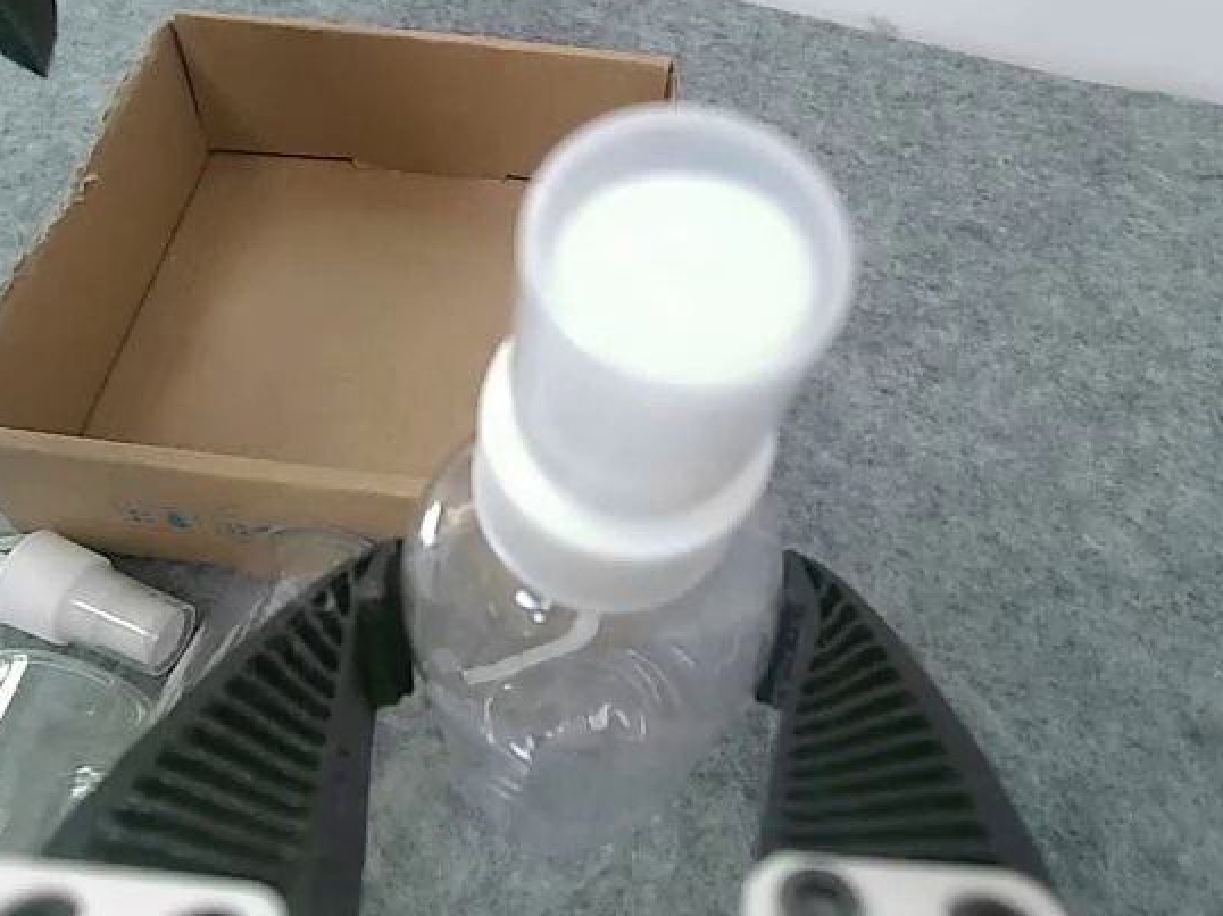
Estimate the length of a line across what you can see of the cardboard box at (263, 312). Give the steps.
Real size ≈ 16.1 cm
Opposite edges: (121, 551), (428, 35)
Apparent size = √((428 - 121)² + (551 - 35)²) = 600 px
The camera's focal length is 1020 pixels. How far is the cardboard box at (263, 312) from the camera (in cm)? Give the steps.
Distance = focal length × real size / apparent size = 1020 × 16.1 / 600 = 27.4 cm
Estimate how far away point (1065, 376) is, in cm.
28.9
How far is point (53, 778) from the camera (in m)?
0.227
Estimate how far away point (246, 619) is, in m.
0.247
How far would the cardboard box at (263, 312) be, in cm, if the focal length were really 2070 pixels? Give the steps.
Distance = focal length × real size / apparent size = 2070 × 16.1 / 600 = 55.5 cm
